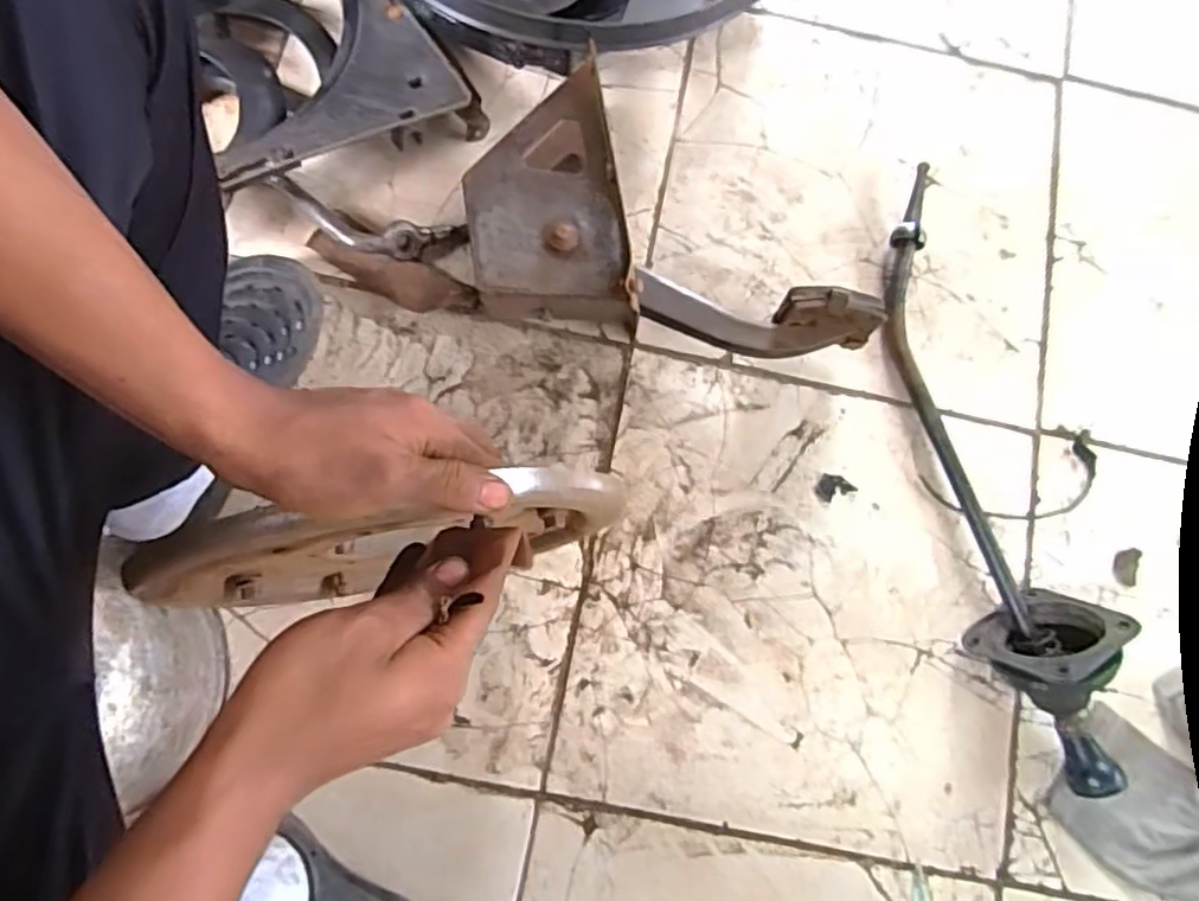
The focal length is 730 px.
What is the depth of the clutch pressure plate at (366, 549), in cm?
49.5
